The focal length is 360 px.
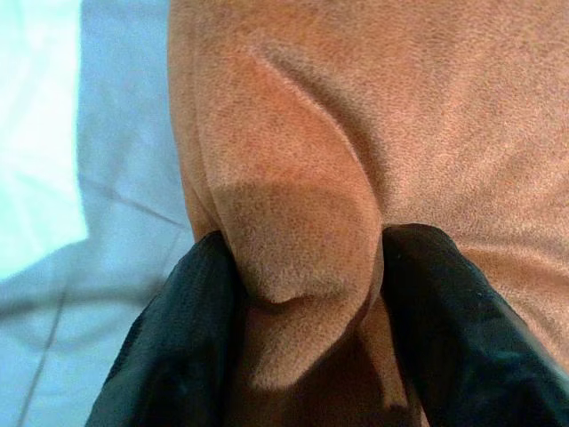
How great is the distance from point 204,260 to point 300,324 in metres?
0.022

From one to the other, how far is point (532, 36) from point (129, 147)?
11.3 centimetres

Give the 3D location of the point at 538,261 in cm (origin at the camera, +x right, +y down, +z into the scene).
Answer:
(7.2, 1.4, 10.2)

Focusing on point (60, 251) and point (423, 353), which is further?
point (60, 251)

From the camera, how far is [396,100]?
2.72 inches

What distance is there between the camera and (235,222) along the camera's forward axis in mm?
67

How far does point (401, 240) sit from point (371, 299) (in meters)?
0.014

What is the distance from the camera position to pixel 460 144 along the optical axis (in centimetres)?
8.1

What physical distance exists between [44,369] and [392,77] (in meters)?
0.147

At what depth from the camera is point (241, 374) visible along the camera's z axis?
0.069 meters

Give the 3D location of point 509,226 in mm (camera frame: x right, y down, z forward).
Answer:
(60, 4, 96)

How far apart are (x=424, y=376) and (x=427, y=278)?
0.020 meters

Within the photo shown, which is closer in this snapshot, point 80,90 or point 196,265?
point 196,265

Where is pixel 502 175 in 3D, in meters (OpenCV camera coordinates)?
(0.053, -0.009, 0.088)

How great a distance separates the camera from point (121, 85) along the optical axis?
11.3 centimetres

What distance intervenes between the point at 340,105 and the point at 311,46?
0.012m

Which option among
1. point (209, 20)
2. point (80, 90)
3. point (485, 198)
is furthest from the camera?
point (80, 90)

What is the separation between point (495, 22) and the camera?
68 millimetres

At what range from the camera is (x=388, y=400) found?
7.3 centimetres

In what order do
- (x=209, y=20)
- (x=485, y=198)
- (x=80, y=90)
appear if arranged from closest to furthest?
(x=209, y=20), (x=485, y=198), (x=80, y=90)

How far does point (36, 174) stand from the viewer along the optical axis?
0.110 m

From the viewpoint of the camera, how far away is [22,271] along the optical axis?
0.117 m

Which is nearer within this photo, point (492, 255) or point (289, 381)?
point (289, 381)
